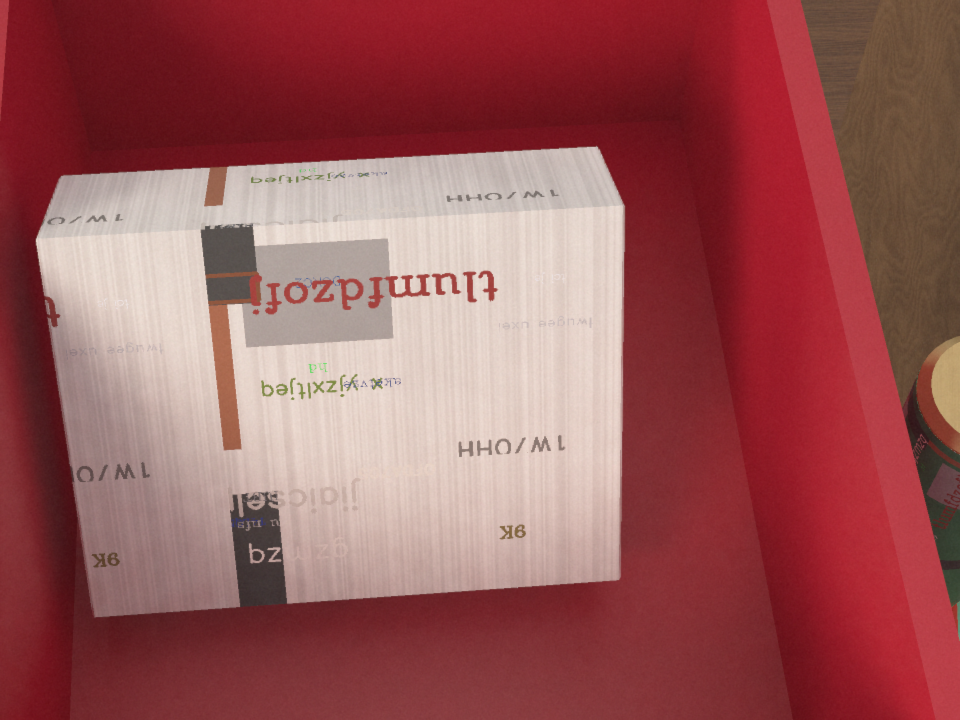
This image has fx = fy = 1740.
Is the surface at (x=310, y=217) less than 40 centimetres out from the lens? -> no
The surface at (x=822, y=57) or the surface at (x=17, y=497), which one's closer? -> The surface at (x=17, y=497), I think.
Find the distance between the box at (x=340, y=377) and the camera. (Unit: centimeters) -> 61.3 centimetres.
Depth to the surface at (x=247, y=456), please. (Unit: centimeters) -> Somewhere near 62.4 centimetres.
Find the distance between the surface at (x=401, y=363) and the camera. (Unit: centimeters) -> Depth: 61.3 centimetres.
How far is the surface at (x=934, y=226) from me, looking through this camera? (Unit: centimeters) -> I'd estimate 135.3 centimetres.
